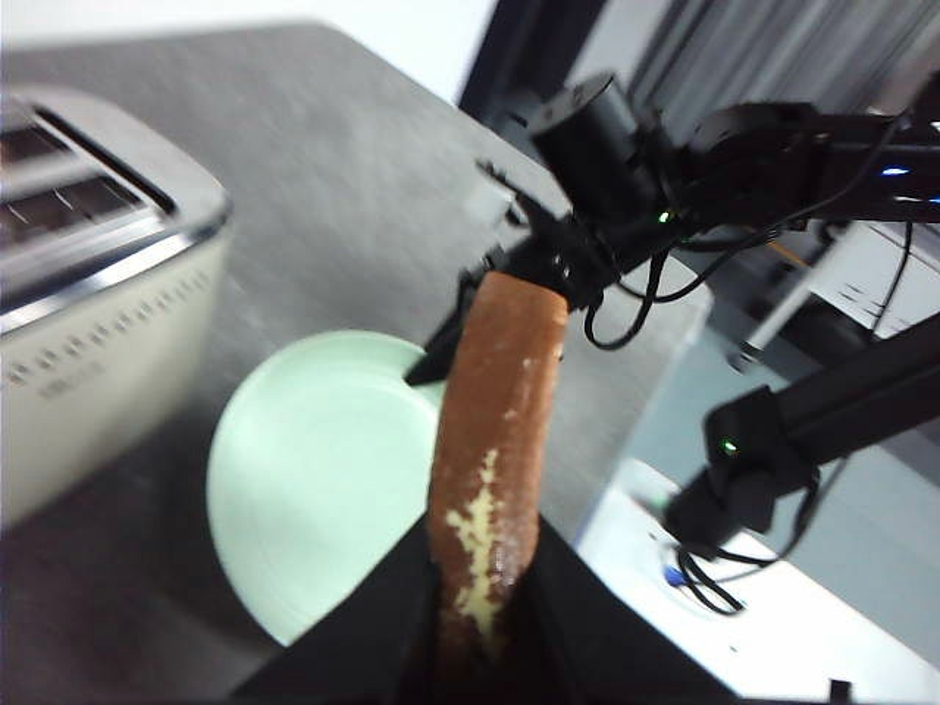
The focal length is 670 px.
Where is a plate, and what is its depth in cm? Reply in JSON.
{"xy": [316, 486], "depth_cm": 41.4}
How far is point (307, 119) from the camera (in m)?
0.873
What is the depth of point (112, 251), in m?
0.323
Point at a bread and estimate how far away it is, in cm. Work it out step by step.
Location: (492, 426)
Edge pixels: (462, 668), (516, 278)
Apparent size = √((516 - 462)² + (668 - 278)²) = 394 px
Real size ≈ 5.3 cm
Distance from the camera = focal length · real size / apparent size = 670 · 5.3 / 394 = 9.0 cm
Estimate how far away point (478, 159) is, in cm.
100.2
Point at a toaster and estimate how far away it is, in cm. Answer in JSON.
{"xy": [88, 325], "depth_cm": 31.6}
